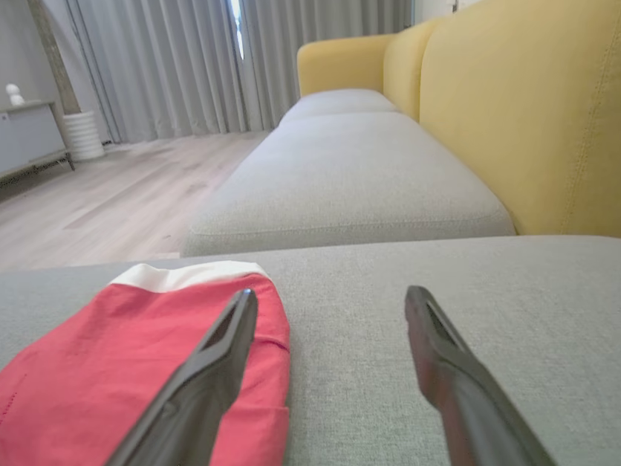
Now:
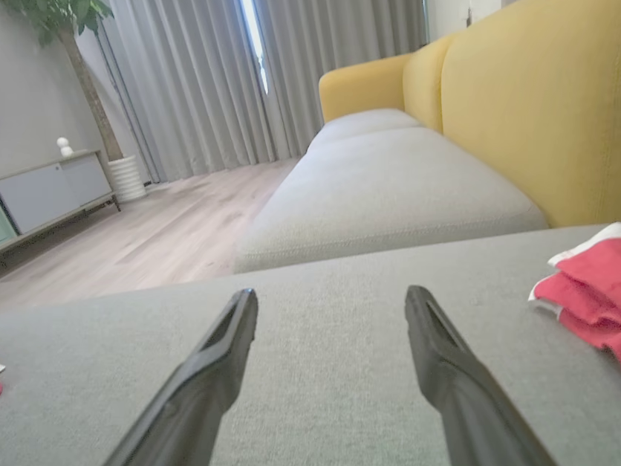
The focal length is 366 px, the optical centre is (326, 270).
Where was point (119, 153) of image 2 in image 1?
[77, 107]
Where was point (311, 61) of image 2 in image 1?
[291, 30]
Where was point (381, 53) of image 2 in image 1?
[364, 31]
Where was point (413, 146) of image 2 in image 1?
[387, 131]
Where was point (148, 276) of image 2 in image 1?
[98, 244]
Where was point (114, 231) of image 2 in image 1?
[65, 192]
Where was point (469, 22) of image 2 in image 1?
[455, 8]
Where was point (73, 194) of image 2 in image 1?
[21, 148]
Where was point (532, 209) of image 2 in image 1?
[500, 211]
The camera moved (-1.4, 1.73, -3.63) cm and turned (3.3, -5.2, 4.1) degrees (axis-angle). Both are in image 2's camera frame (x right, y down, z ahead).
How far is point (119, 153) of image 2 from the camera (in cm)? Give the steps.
Same point in image 1: (77, 107)
Lens distortion: small
With the camera's turn undone = (77, 107) rotated by (-3.3, 5.2, -4.1) degrees = (118, 155)
Disparity in y = 155 - 153 = 2 px, too small to triangulate
Depth by eye ≈ 319.9 cm
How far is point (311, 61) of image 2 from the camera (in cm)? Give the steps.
Same point in image 1: (291, 30)
Lens distortion: small
With the camera's turn undone = (291, 30) rotated by (-3.3, 5.2, -4.1) degrees = (309, 62)
Disparity in x = 309 - 311 = -2 px, too small to triangulate
Depth by eye ≈ 331.8 cm
